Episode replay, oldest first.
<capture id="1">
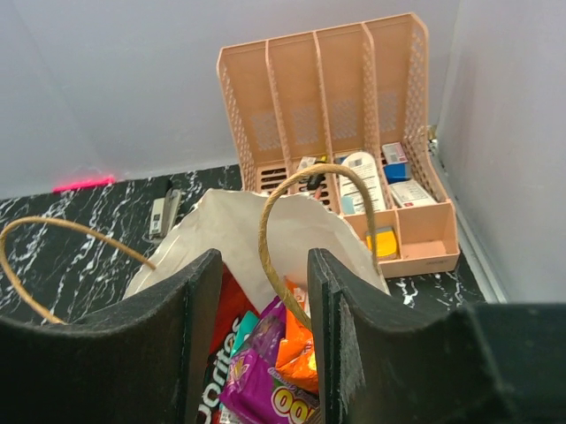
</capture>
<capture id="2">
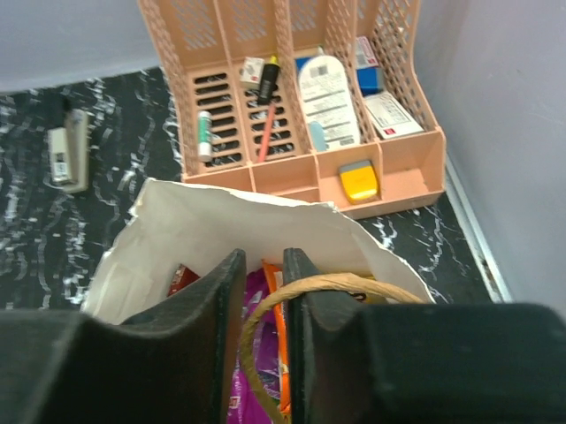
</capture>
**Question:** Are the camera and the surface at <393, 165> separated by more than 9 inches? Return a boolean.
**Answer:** True

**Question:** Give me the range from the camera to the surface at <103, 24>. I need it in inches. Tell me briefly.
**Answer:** It's 21.4 inches away.

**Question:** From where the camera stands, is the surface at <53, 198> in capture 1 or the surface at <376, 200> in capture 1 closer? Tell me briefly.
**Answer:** The surface at <376, 200> in capture 1.

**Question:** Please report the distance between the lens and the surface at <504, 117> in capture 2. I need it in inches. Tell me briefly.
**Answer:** Somewhere near 16.4 inches.

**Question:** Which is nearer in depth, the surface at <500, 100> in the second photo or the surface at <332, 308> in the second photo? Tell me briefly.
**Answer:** The surface at <332, 308> in the second photo, I think.

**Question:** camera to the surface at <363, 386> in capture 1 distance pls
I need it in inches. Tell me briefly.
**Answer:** That's 2.8 inches.

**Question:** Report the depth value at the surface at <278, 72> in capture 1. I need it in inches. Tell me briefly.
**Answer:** 24.3 inches, roughly.

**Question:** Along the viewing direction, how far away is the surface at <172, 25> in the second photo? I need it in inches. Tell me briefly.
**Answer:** It's roughly 19.7 inches from the lens.

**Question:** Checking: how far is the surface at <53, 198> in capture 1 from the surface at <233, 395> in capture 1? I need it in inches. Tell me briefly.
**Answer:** Roughly 30.5 inches in a straight line.

